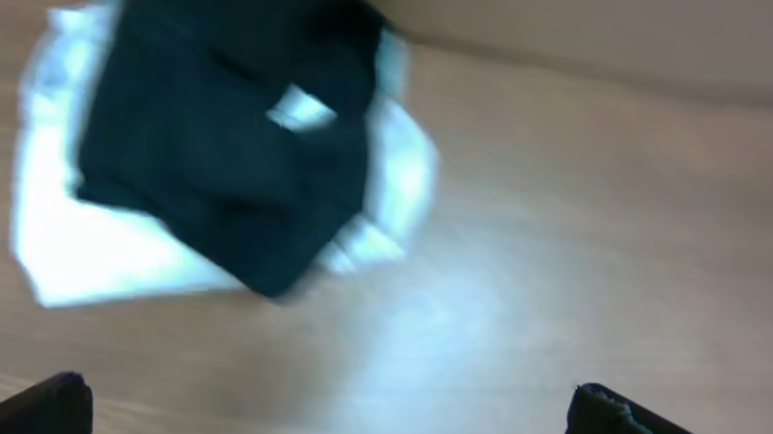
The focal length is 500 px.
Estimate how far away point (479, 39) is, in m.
0.475
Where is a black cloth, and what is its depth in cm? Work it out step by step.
Position in the image: (236, 28)
Endpoints: (105, 66), (367, 155)
Span in pixels = sqrt((367 - 105)^2 + (155 - 66)^2) = 277 px
Physical span ≈ 18.9 cm
Depth = focal length * physical span / span in pixels = 500 * 18.9 / 277 = 34.1 cm
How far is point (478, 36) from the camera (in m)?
0.469
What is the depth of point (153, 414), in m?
0.418
